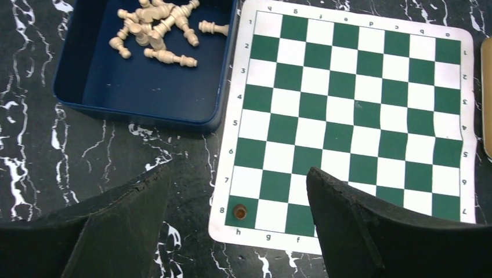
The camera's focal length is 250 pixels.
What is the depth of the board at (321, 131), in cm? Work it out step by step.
Actual span ≈ 33.4 cm
Opposite edges: (225, 118), (474, 154)
Span in the image = √((474 - 225)² + (154 - 118)²) = 252 px
Distance = focal length · actual span / span in the image = 250 · 33.4 / 252 = 33.1 cm
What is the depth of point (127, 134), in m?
0.32
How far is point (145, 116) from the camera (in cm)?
27.0
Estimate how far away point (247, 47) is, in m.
0.34
